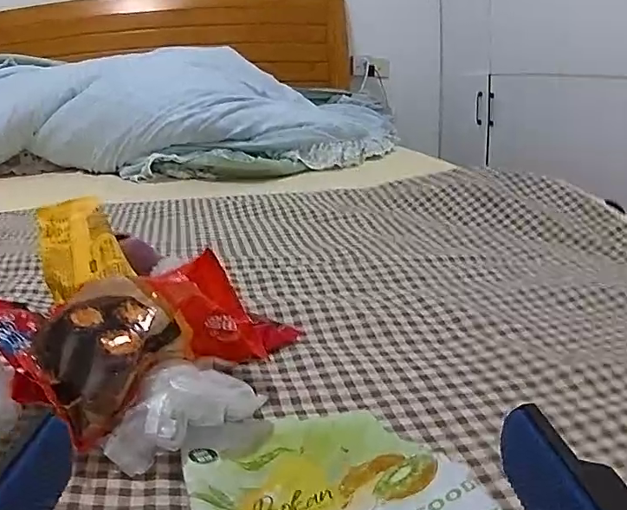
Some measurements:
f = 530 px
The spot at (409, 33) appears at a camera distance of 213.3 cm.
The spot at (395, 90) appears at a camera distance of 218.3 cm.
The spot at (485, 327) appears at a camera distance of 42.5 cm.
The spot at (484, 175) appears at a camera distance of 78.6 cm.
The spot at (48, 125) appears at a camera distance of 131.4 cm.
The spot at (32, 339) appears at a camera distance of 27.4 cm.
